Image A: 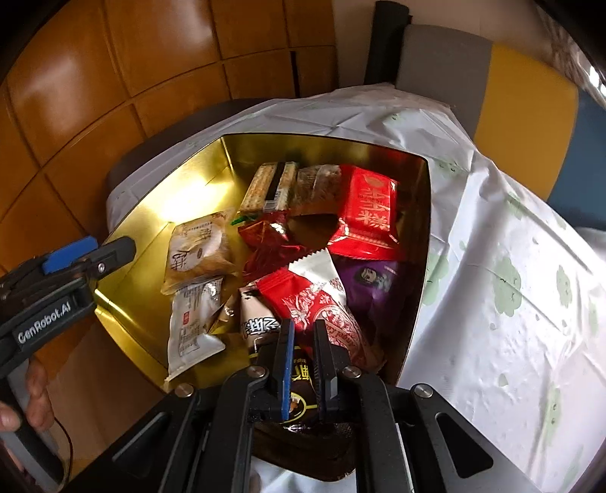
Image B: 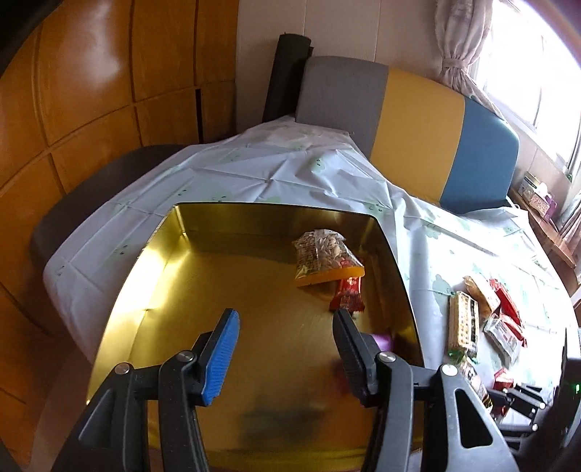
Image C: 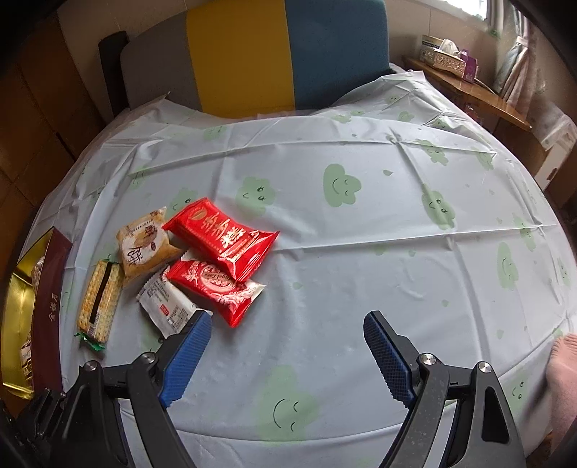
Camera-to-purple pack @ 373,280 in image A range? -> 0.14m
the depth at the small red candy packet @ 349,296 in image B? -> 0.22m
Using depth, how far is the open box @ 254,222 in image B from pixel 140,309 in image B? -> 0.18m
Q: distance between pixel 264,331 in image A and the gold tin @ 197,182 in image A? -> 0.25m
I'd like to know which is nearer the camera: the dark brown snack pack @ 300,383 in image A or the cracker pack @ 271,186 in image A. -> the dark brown snack pack
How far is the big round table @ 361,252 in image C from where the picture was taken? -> 0.20m
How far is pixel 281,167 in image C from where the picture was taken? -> 0.26m
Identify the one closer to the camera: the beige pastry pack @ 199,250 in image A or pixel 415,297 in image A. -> pixel 415,297 in image A
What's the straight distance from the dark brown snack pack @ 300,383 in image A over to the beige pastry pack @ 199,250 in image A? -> 0.14m
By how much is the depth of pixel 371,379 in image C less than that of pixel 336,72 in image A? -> 0.89m
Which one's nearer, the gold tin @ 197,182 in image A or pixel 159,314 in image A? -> pixel 159,314 in image A
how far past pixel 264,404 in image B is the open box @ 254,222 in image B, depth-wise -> 0.13m
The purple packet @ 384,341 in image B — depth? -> 0.17m
